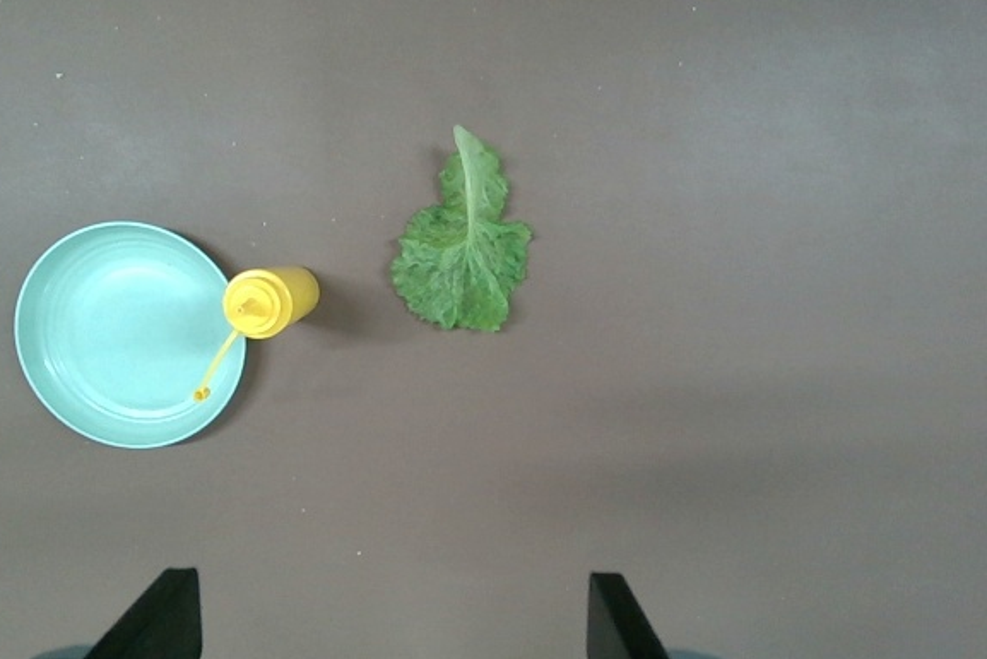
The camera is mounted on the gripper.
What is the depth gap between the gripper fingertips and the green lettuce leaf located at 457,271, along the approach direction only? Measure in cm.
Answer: It's 42.7 centimetres.
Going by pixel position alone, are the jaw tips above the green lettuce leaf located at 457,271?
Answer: No.
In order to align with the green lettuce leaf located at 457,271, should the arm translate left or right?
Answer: right
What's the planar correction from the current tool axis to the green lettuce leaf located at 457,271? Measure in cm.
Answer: Shift 2.6 centimetres right and 7.7 centimetres up.
